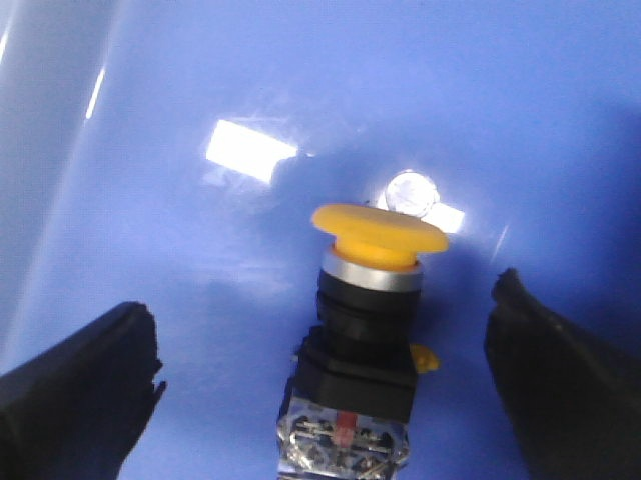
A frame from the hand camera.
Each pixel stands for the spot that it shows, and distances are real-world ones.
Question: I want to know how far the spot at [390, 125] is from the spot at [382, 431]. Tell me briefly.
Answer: Close to 9.2 cm.

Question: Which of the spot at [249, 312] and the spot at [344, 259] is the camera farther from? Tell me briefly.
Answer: The more distant is the spot at [249, 312].

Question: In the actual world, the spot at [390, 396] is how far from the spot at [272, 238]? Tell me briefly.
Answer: I'd say 6.1 cm.

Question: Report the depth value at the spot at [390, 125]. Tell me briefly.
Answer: Approximately 15.8 cm.

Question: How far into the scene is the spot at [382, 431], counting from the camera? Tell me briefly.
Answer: I'd say 13.8 cm.

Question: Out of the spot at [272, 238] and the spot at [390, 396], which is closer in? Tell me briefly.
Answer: It's the spot at [390, 396].

